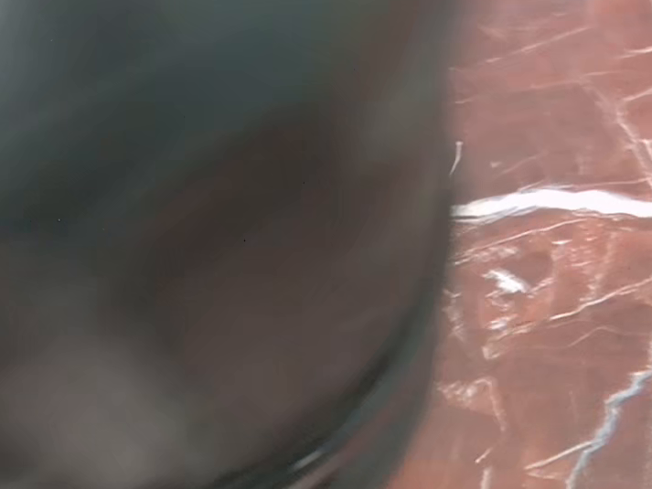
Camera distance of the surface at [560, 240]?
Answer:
It's about 26.3 centimetres away.
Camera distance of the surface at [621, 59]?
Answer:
It's about 31.0 centimetres away.
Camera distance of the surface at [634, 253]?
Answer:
It's about 25.7 centimetres away.
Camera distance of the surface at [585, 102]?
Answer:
It's about 29.9 centimetres away.
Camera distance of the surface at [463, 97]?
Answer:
It's about 30.6 centimetres away.
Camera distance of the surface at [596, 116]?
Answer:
It's about 29.4 centimetres away.
